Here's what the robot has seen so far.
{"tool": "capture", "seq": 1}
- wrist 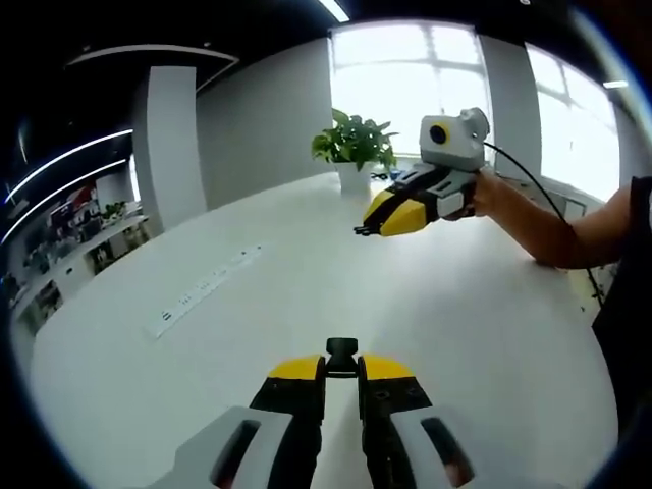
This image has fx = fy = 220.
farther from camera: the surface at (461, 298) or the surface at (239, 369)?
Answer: the surface at (461, 298)
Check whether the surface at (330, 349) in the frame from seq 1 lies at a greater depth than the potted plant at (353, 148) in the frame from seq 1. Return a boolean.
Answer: false
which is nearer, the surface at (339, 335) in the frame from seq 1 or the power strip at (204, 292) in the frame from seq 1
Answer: the surface at (339, 335) in the frame from seq 1
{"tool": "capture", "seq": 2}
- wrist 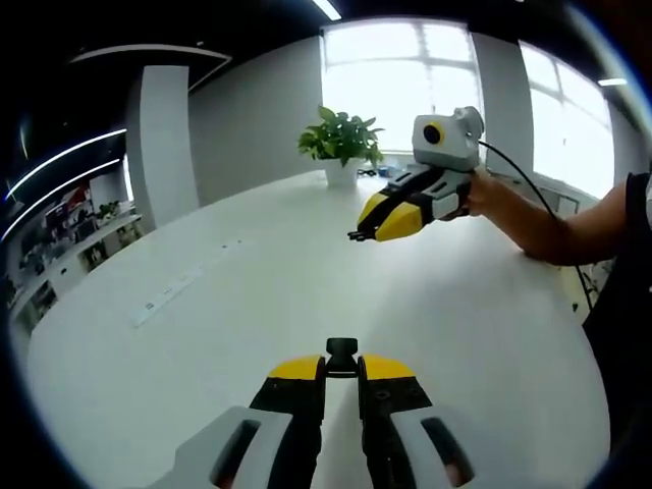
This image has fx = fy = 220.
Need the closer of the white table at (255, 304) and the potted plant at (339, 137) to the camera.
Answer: the white table
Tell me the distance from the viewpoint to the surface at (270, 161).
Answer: about 2402 millimeters
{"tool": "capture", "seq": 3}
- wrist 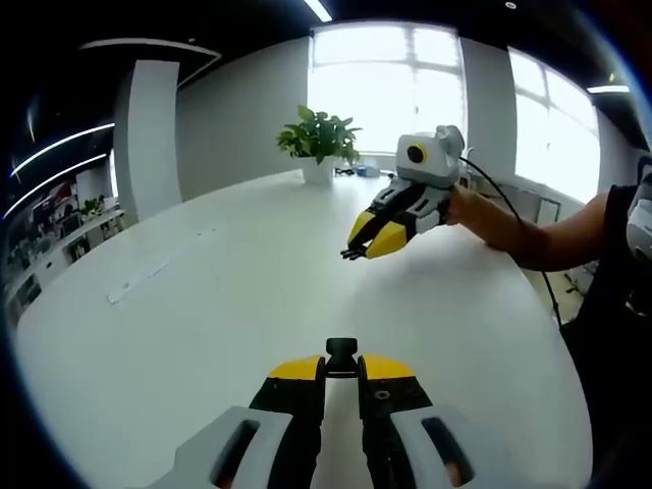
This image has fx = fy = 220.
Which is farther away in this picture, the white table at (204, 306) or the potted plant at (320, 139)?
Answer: the potted plant
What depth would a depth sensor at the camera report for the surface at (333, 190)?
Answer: about 752 millimeters
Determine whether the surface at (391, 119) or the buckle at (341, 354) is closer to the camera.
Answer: the buckle at (341, 354)
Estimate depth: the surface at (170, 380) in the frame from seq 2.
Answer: about 136 millimeters
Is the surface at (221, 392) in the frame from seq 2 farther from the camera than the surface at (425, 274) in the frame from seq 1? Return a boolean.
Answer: false
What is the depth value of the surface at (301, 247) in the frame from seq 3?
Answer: about 334 millimeters
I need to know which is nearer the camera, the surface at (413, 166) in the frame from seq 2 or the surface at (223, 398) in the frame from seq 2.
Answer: the surface at (223, 398) in the frame from seq 2
